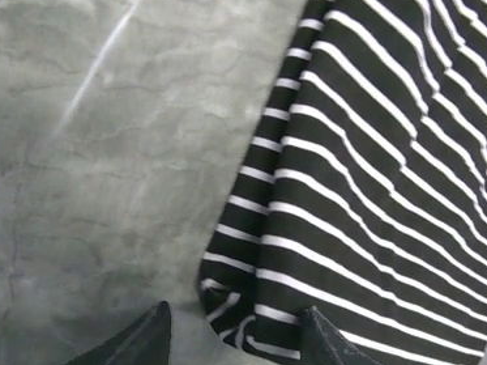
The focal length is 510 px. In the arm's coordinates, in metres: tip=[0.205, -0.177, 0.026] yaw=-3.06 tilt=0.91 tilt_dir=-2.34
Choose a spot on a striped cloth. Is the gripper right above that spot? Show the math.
Striped cloth: at (436, 79)
Going straight down, the gripper lands at: (206, 306)
Gap right in the image ≈ 0.106 m
Gap up in the image ≈ 0.067 m
Image right, in the arm's axes = (cos(yaw), sin(yaw)) = (cos(-3.06), sin(-3.06)) = (-0.997, -0.082)
Image up, in the arm's axes = (-sin(yaw), cos(yaw)) = (0.082, -0.997)
Move = gap right · image right + gap up · image up = 0.106 · (-0.997, -0.082) + 0.067 · (0.082, -0.997) = (-0.100, -0.075) m
Target = tip + move = (0.205, -0.177) + (-0.100, -0.075) = (0.105, -0.252) m
Distance to move = √((-0.100)² + (-0.075)²) = 0.125 m
Lined up (within 0.02 m)? 0.125 ≥ 0.02, so no
